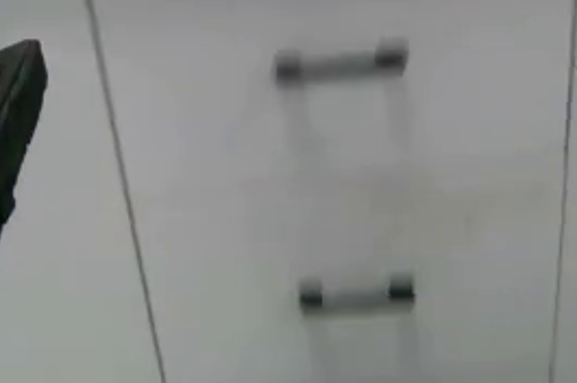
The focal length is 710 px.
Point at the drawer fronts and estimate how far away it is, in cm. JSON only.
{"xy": [334, 203], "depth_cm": 61.4}
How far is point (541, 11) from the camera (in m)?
0.560
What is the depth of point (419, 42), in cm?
56.4
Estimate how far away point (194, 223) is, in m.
0.613
